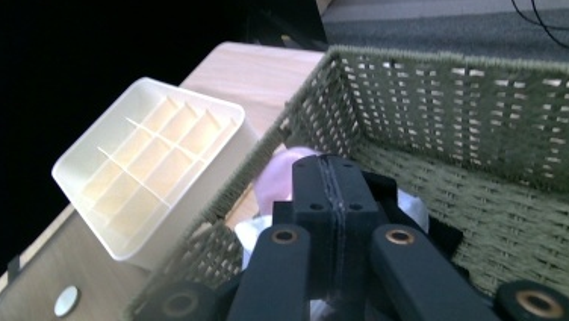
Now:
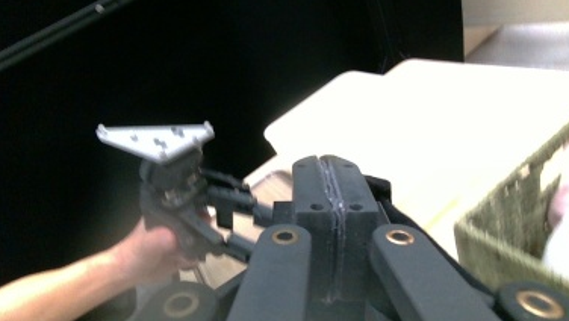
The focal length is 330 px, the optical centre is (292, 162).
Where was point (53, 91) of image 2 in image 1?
out of view
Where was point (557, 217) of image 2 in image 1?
hidden
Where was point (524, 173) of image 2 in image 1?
[200, 233]
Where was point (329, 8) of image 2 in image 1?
out of view
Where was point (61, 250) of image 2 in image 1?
out of view
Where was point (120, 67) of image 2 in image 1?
out of view
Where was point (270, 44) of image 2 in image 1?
[109, 24]
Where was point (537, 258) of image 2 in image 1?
hidden
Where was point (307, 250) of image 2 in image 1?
on the gripper
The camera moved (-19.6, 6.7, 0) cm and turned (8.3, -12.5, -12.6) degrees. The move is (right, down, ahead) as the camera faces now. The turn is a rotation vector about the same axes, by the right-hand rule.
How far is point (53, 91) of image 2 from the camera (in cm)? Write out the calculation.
Match in image 1: out of view, so can't triangulate
Depth by eye ≈ 105.7 cm
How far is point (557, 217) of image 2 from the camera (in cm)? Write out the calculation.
Match in image 1: hidden, so can't triangulate
Depth by eye ≈ 27.2 cm
